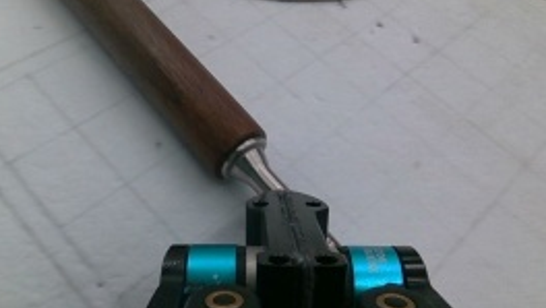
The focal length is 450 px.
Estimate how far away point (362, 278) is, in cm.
7.8
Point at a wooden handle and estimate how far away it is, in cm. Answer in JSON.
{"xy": [211, 120], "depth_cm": 10.4}
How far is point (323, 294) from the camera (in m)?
0.07
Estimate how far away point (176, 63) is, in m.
0.12
